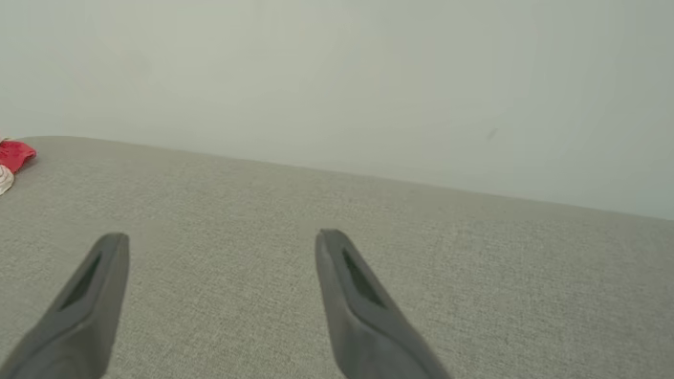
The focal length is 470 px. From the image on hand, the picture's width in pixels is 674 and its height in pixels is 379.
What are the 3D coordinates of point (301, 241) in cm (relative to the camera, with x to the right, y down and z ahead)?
(-2.3, 3.4, 30.6)

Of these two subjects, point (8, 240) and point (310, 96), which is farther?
point (310, 96)

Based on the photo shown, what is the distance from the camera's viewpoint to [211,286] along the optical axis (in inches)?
10.22

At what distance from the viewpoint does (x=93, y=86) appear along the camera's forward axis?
2.282ft

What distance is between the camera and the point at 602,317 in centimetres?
25.3

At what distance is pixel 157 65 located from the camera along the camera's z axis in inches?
25.47

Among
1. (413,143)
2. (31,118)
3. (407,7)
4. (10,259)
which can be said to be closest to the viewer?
(10,259)

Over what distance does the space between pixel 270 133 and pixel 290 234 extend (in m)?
0.341

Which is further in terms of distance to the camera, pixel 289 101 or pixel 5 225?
pixel 289 101

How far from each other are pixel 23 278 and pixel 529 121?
1.632 feet

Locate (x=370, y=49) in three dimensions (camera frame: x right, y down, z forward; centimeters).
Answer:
(3.4, -15.6, 55.6)

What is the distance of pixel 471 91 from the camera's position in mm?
544

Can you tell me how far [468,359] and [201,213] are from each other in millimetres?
207

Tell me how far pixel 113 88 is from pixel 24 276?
1.627 ft

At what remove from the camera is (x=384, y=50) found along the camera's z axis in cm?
55.2

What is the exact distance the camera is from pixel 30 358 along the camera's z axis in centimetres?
6.3

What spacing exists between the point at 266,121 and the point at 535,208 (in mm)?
370

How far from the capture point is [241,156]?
659 mm

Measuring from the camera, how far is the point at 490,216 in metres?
0.346

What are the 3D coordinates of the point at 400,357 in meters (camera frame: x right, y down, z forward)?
(0.010, 0.028, 0.078)

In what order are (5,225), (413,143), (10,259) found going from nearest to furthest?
(10,259), (5,225), (413,143)

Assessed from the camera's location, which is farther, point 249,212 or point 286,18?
point 286,18

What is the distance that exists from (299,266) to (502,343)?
0.113m
